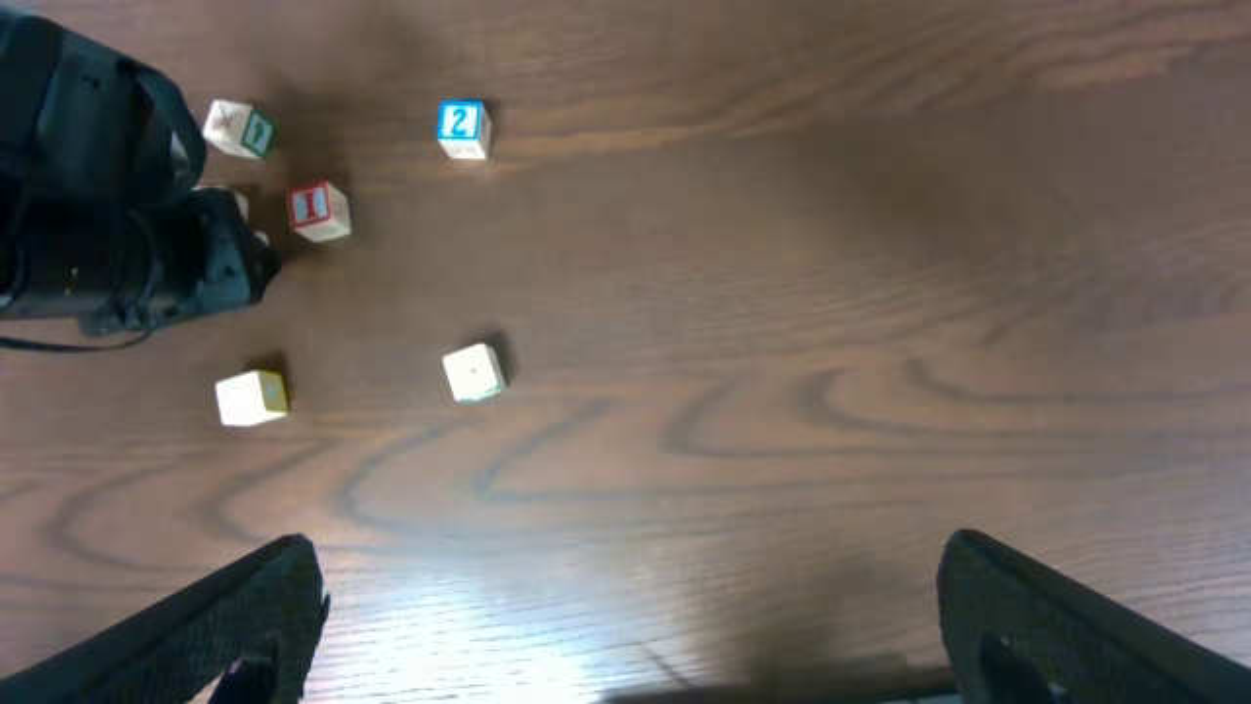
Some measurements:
Q1. In the real world, how wide is the cube @ (319, 214)?
A1. About 39 mm

